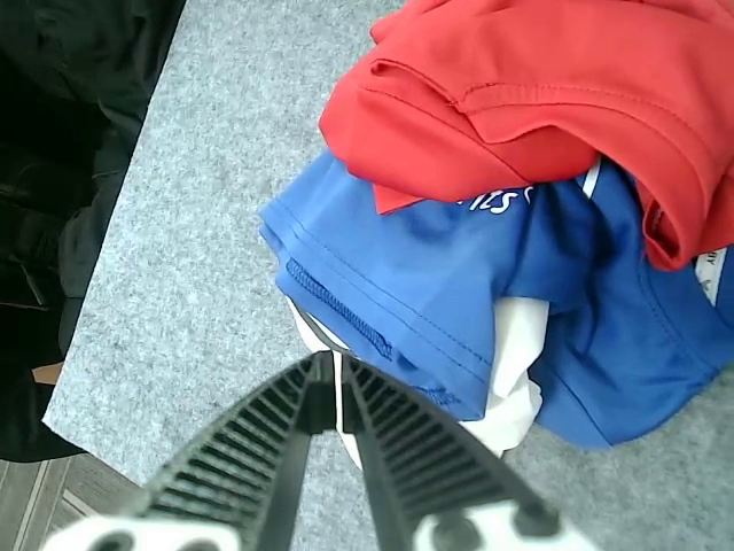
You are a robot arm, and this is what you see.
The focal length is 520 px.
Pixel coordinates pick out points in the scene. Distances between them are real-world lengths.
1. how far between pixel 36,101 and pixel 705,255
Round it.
Approximately 100 centimeters.
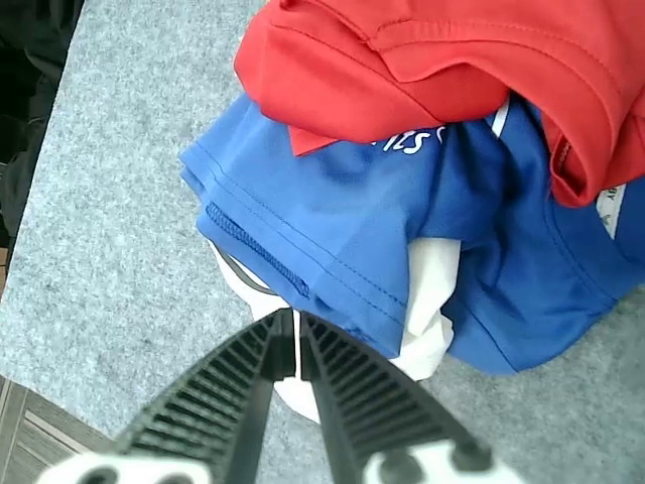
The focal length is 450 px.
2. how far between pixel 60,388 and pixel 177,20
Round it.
Approximately 29 centimeters.
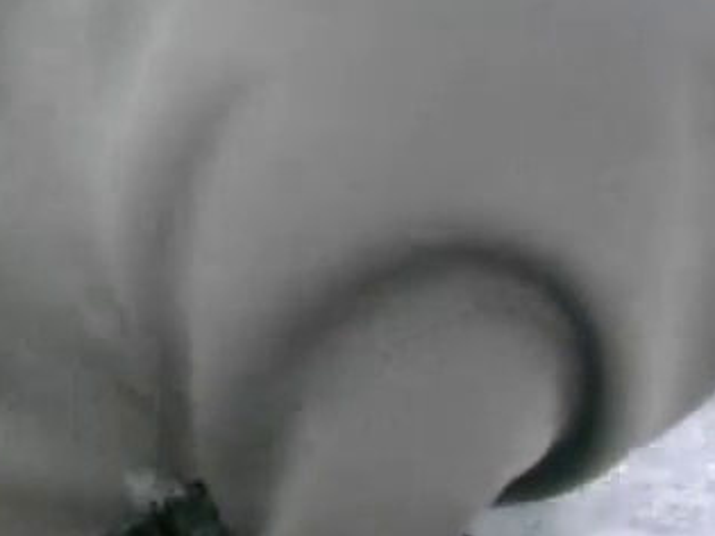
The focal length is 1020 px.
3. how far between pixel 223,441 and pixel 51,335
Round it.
Approximately 3 centimeters.
